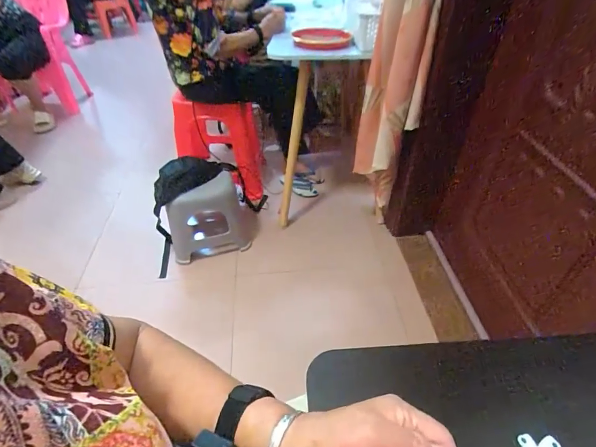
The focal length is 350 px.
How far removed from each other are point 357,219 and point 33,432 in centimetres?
154.8

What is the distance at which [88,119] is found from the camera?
8.122ft

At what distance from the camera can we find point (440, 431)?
236 millimetres

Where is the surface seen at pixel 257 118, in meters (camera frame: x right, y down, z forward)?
(-0.223, -0.582, 1.976)

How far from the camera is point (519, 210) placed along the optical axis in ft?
4.225

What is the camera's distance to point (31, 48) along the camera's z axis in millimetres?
2135

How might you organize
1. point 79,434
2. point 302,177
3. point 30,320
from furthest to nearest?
point 302,177, point 30,320, point 79,434

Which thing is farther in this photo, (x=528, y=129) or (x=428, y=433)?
(x=528, y=129)

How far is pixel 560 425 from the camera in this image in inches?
11.32

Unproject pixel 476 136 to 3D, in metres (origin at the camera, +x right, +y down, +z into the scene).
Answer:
(0.614, -0.296, 1.183)

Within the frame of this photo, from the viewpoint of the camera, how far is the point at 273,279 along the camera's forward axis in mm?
1470

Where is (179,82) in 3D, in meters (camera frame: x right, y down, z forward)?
(-0.460, -0.546, 1.400)

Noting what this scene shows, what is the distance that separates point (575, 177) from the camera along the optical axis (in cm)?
113.4

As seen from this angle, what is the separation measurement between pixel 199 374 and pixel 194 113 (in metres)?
1.336

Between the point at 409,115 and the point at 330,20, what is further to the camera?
the point at 330,20

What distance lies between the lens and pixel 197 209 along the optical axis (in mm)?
1363

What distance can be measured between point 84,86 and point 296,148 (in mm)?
1569

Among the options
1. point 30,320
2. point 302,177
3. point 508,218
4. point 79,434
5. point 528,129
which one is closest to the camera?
point 79,434

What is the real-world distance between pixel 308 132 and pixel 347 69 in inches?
20.68

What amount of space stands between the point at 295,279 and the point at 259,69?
0.988 metres

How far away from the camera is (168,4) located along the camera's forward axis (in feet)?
3.944

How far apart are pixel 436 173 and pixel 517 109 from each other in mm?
329

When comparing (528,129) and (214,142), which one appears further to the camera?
(214,142)
